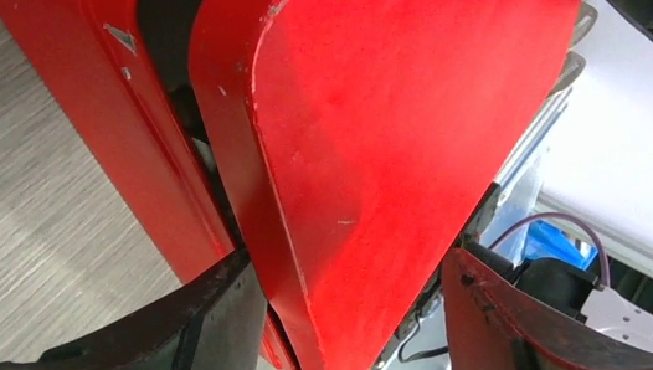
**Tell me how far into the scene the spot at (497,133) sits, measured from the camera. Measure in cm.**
24.5 cm

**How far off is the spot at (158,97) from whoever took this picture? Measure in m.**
0.105 m

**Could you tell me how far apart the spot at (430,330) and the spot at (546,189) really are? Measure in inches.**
14.1 in

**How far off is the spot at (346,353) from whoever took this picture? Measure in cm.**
18.7 cm

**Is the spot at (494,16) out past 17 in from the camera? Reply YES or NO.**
NO

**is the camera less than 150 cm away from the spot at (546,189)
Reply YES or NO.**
YES

